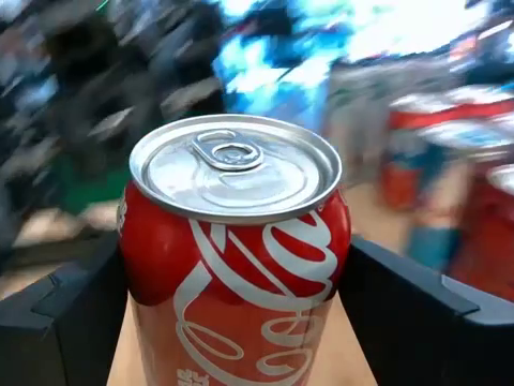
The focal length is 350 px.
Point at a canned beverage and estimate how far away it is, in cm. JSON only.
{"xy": [420, 110], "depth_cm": 34.8}
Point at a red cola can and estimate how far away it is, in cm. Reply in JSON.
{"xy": [235, 219], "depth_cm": 7.6}
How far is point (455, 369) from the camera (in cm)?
6.0
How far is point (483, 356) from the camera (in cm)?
5.5
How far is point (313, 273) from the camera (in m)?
0.08
